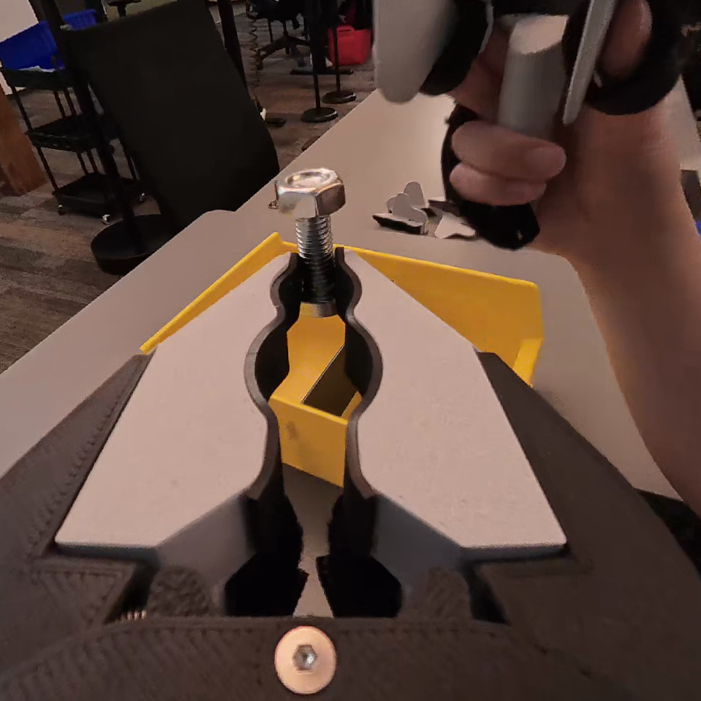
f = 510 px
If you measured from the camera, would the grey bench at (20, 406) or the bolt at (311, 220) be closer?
the bolt
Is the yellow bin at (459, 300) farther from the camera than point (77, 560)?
yes
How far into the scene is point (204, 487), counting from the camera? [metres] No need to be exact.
0.07 metres
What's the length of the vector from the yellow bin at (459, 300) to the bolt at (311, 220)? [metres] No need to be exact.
0.39 metres
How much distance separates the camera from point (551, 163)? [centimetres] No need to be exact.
20 centimetres
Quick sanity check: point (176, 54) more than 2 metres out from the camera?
no
